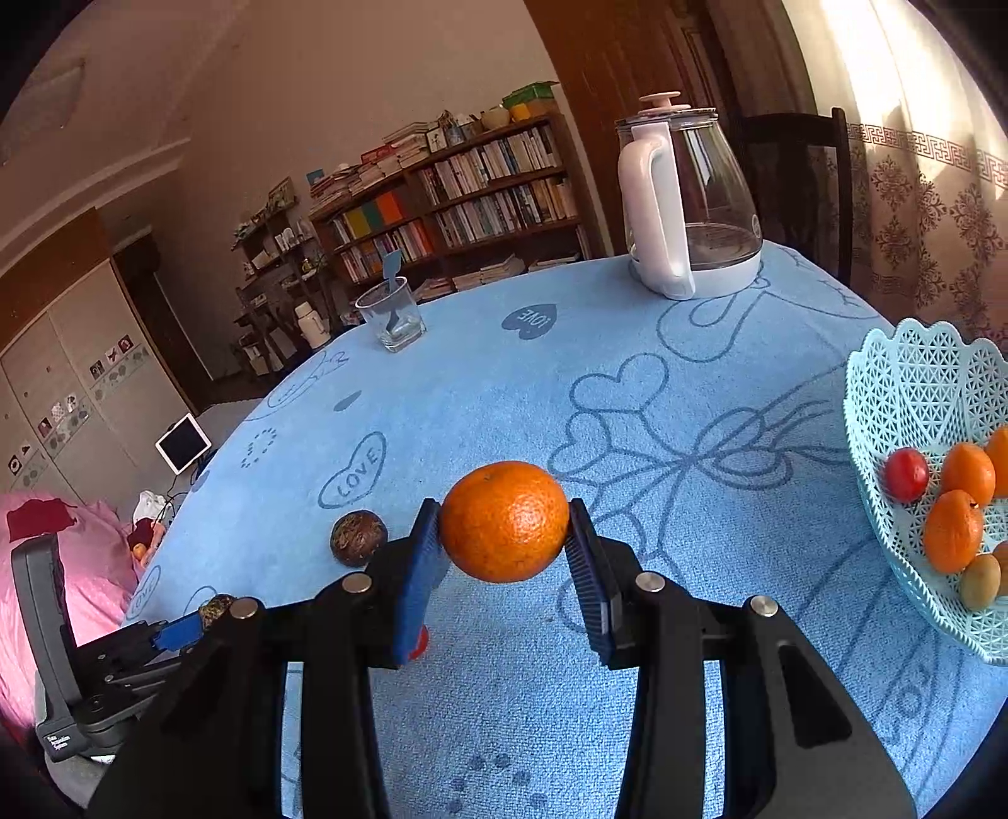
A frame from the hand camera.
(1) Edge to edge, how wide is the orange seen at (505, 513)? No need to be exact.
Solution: I'd estimate 37 millimeters.
